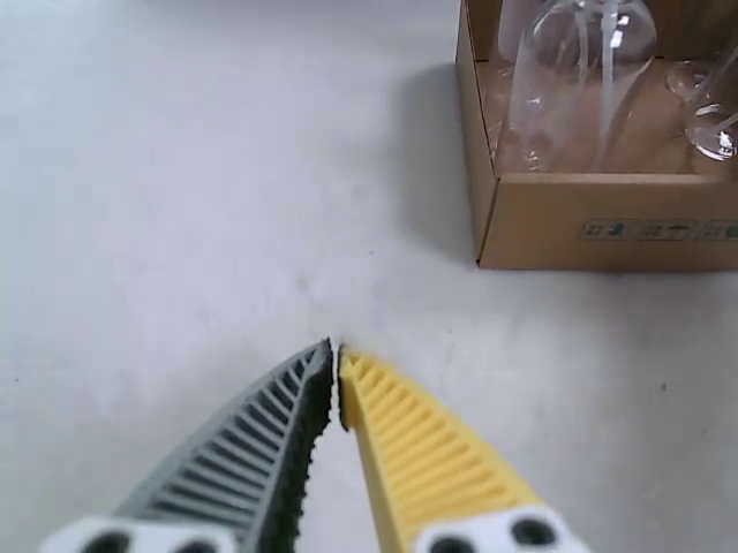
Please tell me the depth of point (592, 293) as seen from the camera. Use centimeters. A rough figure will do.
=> 25 centimeters.
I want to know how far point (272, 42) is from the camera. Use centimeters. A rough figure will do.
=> 41 centimeters.
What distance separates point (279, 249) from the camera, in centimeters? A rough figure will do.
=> 29 centimeters.
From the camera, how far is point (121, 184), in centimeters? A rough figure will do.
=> 33 centimeters.
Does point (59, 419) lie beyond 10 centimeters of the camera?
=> Yes.
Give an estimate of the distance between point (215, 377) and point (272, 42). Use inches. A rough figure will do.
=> 11 inches.
